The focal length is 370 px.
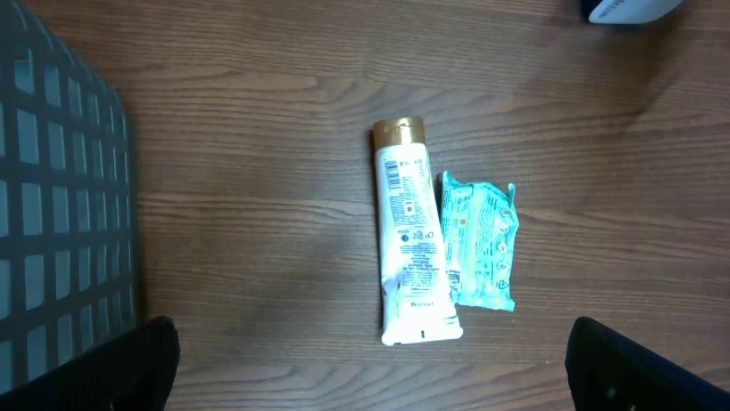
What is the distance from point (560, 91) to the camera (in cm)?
39.9

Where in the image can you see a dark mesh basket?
(57, 206)

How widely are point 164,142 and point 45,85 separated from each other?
0.146m

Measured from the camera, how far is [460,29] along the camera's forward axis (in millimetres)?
387

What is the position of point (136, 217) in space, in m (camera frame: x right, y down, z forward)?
(-0.206, 0.010, 0.329)

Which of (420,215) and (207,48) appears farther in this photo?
(207,48)

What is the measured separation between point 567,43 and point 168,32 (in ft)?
1.355

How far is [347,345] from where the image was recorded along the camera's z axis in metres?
0.363

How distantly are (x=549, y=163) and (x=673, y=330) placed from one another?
234 mm

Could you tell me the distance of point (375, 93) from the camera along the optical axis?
0.374 metres

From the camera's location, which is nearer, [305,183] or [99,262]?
[99,262]

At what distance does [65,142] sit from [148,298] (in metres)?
0.178

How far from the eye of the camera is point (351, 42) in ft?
1.223

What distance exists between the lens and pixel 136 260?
0.320 meters

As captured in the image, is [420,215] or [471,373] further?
[471,373]

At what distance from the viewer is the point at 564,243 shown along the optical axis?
1.292 feet

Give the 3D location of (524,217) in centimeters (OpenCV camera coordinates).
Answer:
(16.6, 1.1, 38.9)

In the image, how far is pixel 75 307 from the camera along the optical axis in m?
0.215
